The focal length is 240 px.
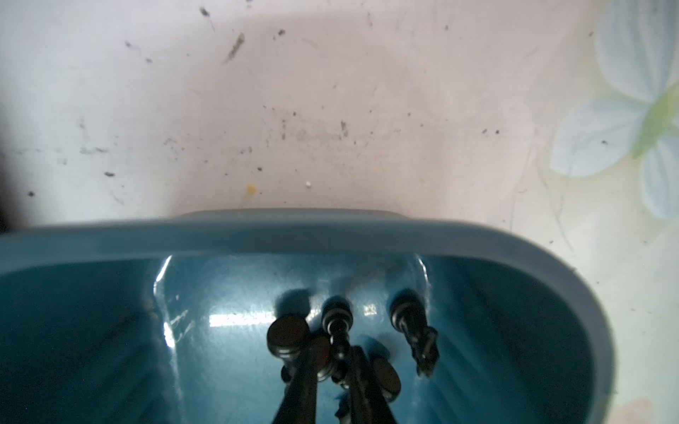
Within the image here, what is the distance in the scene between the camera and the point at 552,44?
0.320 feet

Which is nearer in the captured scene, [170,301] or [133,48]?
[133,48]

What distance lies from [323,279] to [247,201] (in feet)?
0.16

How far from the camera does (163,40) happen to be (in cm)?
8.8

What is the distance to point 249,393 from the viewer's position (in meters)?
0.13

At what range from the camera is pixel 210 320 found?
0.379ft

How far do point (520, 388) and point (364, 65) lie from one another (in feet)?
0.40

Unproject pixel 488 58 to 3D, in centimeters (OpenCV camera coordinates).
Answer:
(6.4, -6.4, 9.7)

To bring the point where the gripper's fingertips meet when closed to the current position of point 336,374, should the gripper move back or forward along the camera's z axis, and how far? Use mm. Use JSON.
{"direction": "forward", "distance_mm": 21}

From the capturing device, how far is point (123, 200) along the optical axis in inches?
4.00

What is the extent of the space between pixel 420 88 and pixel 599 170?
0.10 meters

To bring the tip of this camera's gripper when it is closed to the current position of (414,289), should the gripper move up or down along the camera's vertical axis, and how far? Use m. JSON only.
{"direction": "up", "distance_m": 0.020}

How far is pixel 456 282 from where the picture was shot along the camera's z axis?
104 millimetres

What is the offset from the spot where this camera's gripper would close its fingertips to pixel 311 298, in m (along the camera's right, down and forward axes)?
(-0.009, -0.017, 0.022)

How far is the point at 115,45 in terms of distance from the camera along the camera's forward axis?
0.09 meters

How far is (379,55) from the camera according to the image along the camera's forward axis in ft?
0.31

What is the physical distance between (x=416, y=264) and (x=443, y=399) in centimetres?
6.8

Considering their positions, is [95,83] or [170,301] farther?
[170,301]

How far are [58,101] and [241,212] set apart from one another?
0.08 metres

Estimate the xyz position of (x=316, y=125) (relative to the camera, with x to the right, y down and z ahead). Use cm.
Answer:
(-0.7, -3.9, 9.9)

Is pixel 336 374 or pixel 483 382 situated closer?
pixel 483 382

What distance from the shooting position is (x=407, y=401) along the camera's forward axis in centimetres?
13.6

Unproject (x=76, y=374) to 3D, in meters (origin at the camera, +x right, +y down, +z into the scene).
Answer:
(-0.087, 0.048, 0.080)

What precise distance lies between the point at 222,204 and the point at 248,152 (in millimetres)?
24

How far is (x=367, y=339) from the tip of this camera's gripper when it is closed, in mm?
37
